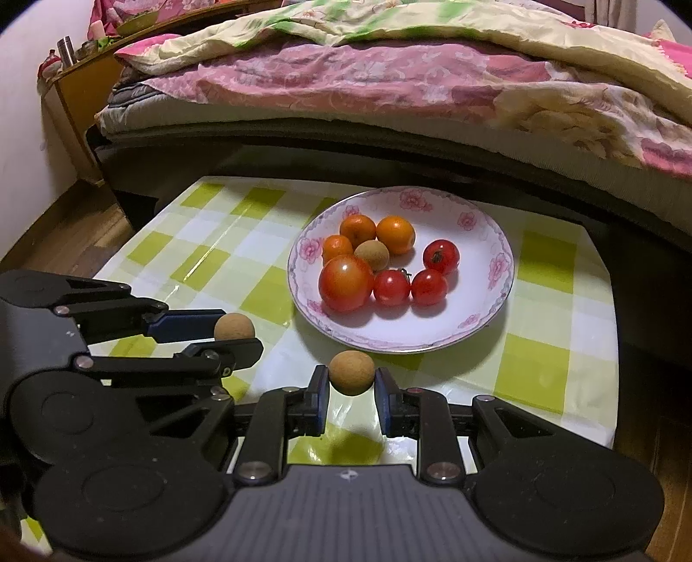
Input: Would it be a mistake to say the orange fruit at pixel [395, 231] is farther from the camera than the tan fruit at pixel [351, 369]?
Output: No.
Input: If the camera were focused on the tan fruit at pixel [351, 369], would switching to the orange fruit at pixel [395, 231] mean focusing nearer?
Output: No.
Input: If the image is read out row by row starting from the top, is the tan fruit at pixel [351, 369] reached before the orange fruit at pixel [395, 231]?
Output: No.
